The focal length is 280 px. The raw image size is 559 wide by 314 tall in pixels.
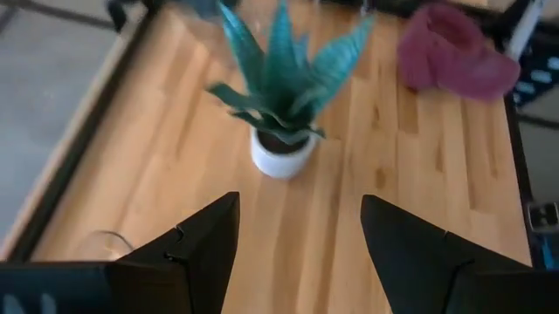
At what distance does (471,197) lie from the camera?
48.5cm

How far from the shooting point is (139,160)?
0.45 metres

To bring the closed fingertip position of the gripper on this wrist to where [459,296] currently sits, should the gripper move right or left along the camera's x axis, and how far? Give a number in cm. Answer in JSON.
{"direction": "right", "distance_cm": 2.7}

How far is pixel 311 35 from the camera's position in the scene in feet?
1.96

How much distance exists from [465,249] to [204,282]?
0.205 feet

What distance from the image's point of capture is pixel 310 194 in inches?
18.02

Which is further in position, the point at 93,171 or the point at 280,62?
the point at 93,171

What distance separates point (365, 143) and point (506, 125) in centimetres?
30.7

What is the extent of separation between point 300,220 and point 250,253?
0.299 ft

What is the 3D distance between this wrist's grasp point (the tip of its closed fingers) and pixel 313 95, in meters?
0.22

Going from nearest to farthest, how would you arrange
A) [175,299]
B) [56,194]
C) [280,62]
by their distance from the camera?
[175,299] < [280,62] < [56,194]

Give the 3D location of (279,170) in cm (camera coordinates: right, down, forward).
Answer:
(-0.4, 1.7, 43.8)

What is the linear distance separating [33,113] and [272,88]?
163.2 centimetres

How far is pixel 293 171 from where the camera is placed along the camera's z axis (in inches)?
17.73

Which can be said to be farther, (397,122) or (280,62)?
(397,122)

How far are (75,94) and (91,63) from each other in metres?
0.22

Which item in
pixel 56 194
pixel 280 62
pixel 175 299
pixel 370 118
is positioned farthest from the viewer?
pixel 370 118

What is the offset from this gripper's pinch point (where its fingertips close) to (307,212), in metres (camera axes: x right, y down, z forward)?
(0.031, 0.064, 0.336)

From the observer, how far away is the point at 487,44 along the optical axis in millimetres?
662

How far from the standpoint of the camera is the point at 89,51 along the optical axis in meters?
1.59

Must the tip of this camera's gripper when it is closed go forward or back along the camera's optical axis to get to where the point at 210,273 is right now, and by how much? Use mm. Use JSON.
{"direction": "back", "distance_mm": 38}

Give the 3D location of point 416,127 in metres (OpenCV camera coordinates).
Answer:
(0.253, -0.060, 0.530)

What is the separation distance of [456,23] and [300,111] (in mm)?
480

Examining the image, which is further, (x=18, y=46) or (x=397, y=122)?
(x=18, y=46)

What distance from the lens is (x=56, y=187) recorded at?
1.347 feet

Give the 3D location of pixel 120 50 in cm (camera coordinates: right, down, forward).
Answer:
(-30.5, -20.8, 53.2)

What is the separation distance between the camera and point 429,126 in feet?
1.75
